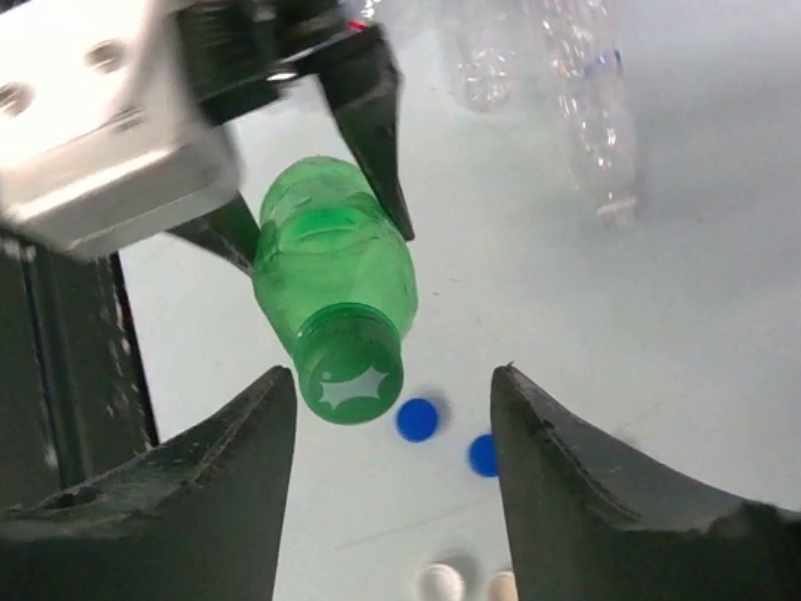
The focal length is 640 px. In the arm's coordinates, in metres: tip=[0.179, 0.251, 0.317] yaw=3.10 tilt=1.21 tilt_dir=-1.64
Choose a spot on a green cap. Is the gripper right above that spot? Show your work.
Green cap: at (348, 350)
Spot straight below the gripper: (383, 401)
Error right in the picture ≈ -0.010 m
Error up in the picture ≈ 0.014 m
Picture right, in the arm's axes = (cos(yaw), sin(yaw)) = (cos(3.10), sin(3.10)) = (-0.999, 0.042)
Picture up, in the arm's axes = (-sin(yaw), cos(yaw)) = (-0.042, -0.999)
Move = error right × picture right + error up × picture up = -0.010 × (-0.999, 0.042) + 0.014 × (-0.042, -0.999) = (0.009, -0.014) m
Target = tip + move = (0.179, 0.251) + (0.009, -0.014) = (0.188, 0.237) m
Distance to move = √(0.009² + (-0.014)²) = 0.017 m
Lined up (within 0.02 m)? 0.017 < 0.02, so yes
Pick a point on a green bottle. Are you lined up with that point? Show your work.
Green bottle: at (334, 269)
Spot straight below the gripper: (383, 401)
Error right in the picture ≈ -0.015 m
Error up in the picture ≈ 0.046 m
Picture right, in the arm's axes = (cos(yaw), sin(yaw)) = (cos(3.10), sin(3.10)) = (-0.999, 0.042)
Picture up, in the arm's axes = (-sin(yaw), cos(yaw)) = (-0.042, -0.999)
Move = error right × picture right + error up × picture up = -0.015 × (-0.999, 0.042) + 0.046 × (-0.042, -0.999) = (0.013, -0.047) m
Target = tip + move = (0.179, 0.251) + (0.013, -0.047) = (0.192, 0.204) m
Distance to move = √(0.013² + (-0.047)²) = 0.049 m
Lined up (within 0.02 m)? 0.049 ≥ 0.02, so no
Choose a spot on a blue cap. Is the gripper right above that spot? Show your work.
Blue cap: at (417, 414)
Spot straight below the gripper: (383, 401)
Error right in the picture ≈ 0.038 m
Error up in the picture ≈ 0.038 m (measured in the arm's xy plane; from this camera angle, the point appears below the landing spot)
Picture right, in the arm's axes = (cos(yaw), sin(yaw)) = (cos(3.10), sin(3.10)) = (-0.999, 0.042)
Picture up, in the arm's axes = (-sin(yaw), cos(yaw)) = (-0.042, -0.999)
Move = error right × picture right + error up × picture up = 0.038 × (-0.999, 0.042) + 0.038 × (-0.042, -0.999) = (-0.040, -0.036) m
Target = tip + move = (0.179, 0.251) + (-0.040, -0.036) = (0.139, 0.215) m
Distance to move = √((-0.040)² + (-0.036)²) = 0.054 m
Lined up (within 0.02 m)? 0.054 ≥ 0.02, so no
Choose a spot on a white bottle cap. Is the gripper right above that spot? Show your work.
White bottle cap: at (438, 584)
Spot straight below the gripper: (383, 401)
Error right in the picture ≈ 0.052 m
Error up in the picture ≈ -0.075 m
Picture right, in the arm's axes = (cos(yaw), sin(yaw)) = (cos(3.10), sin(3.10)) = (-0.999, 0.042)
Picture up, in the arm's axes = (-sin(yaw), cos(yaw)) = (-0.042, -0.999)
Move = error right × picture right + error up × picture up = 0.052 × (-0.999, 0.042) + (-0.075) × (-0.042, -0.999) = (-0.049, 0.077) m
Target = tip + move = (0.179, 0.251) + (-0.049, 0.077) = (0.130, 0.328) m
Distance to move = √((-0.049)² + 0.077²) = 0.091 m
Lined up (within 0.02 m)? 0.091 ≥ 0.02, so no
